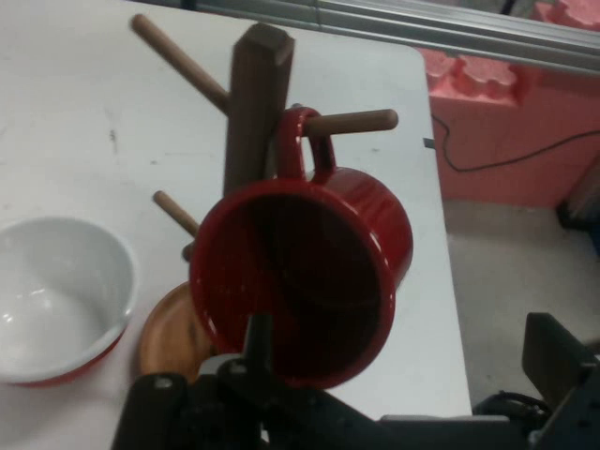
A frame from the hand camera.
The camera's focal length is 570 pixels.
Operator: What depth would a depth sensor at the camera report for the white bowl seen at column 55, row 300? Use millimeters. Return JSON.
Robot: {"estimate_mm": 506}
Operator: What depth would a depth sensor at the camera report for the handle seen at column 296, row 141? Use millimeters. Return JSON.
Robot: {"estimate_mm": 261}
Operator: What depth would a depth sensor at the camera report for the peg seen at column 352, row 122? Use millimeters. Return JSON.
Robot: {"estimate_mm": 256}
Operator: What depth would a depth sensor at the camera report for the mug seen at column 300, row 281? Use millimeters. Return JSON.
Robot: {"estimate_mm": 335}
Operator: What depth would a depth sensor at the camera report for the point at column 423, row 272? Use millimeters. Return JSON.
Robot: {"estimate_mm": 594}
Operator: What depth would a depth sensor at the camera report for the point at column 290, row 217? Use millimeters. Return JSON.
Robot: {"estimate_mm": 317}
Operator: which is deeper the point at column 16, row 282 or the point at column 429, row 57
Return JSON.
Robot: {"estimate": "point at column 429, row 57"}
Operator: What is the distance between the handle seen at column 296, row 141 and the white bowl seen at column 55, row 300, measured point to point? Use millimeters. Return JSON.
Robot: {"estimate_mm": 343}
